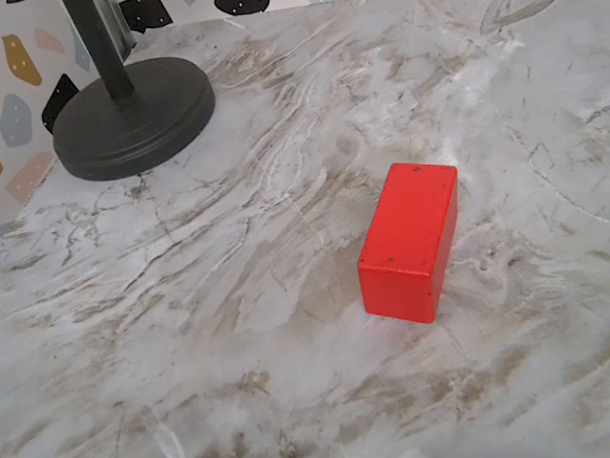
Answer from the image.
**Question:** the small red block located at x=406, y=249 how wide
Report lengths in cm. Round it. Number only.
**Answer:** 3

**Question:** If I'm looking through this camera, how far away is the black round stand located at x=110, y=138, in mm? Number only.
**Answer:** 321

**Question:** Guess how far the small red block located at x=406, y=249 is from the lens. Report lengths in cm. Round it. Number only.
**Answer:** 20

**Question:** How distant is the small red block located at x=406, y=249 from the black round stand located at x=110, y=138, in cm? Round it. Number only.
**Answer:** 21

